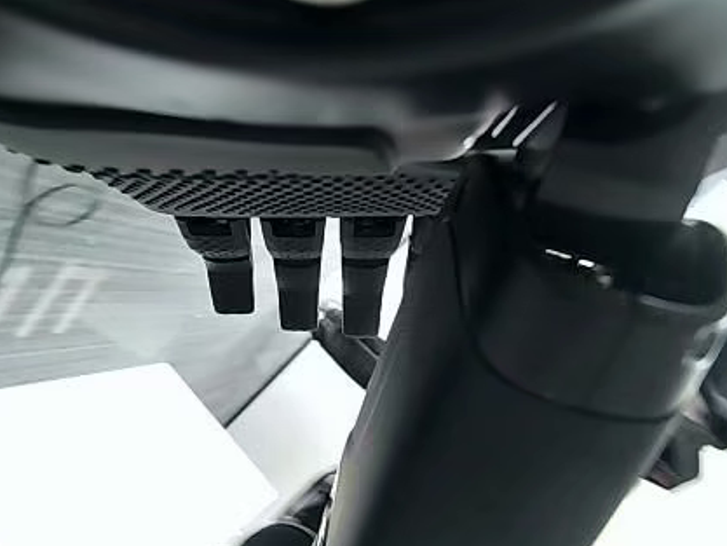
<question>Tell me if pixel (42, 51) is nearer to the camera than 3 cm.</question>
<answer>No</answer>
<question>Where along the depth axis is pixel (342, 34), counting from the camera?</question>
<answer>Approx. 4.7 cm</answer>
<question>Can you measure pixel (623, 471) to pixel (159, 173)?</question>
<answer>Approx. 7.1 cm</answer>
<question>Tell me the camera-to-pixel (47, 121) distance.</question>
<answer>Approx. 5.6 cm</answer>
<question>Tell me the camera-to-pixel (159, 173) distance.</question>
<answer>Approx. 7.5 cm</answer>
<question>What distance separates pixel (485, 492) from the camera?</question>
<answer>Approx. 6.4 cm</answer>
